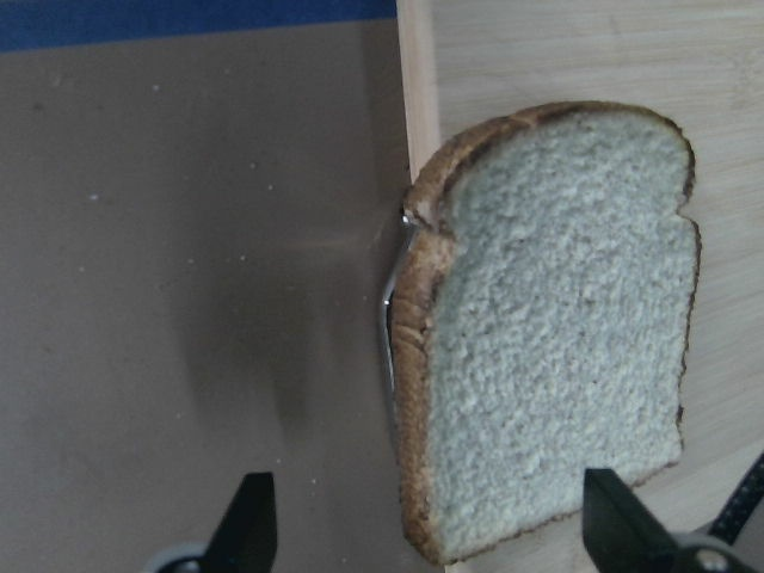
To face the bread near [542, 303] head-on, the hand should translate 35 millimetres right and 52 millimetres up.
Along where the gripper points, the separation between its tips and the bread near [542, 303] is 9 millimetres.
